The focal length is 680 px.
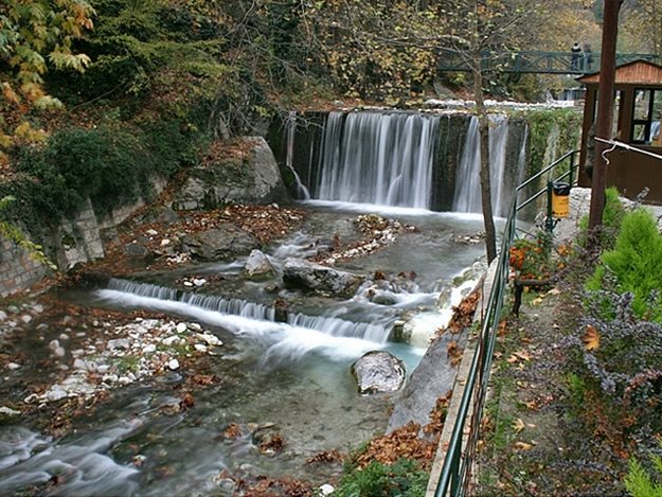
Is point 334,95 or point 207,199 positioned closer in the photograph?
point 207,199

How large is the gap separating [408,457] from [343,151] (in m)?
14.7

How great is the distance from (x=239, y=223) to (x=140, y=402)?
8392 millimetres

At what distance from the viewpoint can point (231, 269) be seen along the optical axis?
14265 mm

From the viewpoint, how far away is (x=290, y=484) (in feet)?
23.9

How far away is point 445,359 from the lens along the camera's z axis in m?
7.57

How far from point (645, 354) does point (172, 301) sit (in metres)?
10.0

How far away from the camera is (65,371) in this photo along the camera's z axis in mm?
10028

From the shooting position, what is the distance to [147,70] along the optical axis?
17.7 meters

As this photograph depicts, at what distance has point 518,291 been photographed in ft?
22.4

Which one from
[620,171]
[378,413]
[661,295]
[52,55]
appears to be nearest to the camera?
[661,295]

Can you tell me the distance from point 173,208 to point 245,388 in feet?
27.9

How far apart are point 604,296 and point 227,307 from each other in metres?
8.68

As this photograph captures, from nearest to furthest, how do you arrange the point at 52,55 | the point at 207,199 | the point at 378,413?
the point at 52,55 → the point at 378,413 → the point at 207,199

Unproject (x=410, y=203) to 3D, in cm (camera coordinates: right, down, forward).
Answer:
(230, -129, 1966)

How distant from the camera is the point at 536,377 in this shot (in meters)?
4.49

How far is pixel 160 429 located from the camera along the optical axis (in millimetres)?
8672

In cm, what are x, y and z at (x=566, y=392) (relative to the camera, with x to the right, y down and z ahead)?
(157, 96, 454)

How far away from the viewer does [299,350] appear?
1095cm

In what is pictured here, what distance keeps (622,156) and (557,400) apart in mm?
7436

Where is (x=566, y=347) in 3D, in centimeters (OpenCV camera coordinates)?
(147, 62, 425)

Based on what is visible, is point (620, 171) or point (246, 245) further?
point (246, 245)
